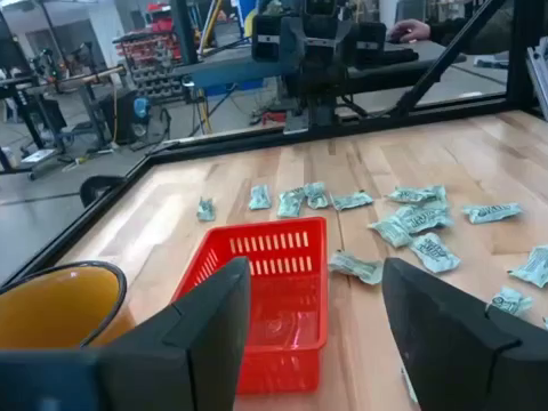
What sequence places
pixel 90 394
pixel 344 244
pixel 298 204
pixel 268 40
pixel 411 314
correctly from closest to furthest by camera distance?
pixel 90 394, pixel 411 314, pixel 344 244, pixel 298 204, pixel 268 40

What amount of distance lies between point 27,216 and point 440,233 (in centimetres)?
245.5

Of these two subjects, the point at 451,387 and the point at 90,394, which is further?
the point at 451,387

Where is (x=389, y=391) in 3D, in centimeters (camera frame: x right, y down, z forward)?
(6.3, 10.1, 19.8)

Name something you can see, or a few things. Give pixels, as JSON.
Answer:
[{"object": "amber cup", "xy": [30, 308]}]

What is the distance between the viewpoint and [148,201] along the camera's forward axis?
43.6cm

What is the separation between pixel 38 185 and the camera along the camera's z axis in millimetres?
2550

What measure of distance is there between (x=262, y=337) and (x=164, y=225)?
18.9cm

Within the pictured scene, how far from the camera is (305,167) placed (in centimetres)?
43.6

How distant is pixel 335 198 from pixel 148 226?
0.195m

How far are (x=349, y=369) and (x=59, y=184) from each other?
274.4cm

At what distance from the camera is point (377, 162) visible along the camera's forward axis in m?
0.411

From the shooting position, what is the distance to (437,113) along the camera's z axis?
0.505 meters

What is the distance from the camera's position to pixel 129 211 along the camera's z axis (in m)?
0.423

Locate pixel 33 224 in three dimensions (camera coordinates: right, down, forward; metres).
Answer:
(-1.346, 0.106, 2.092)

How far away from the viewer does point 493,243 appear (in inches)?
10.80

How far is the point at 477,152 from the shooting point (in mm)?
389
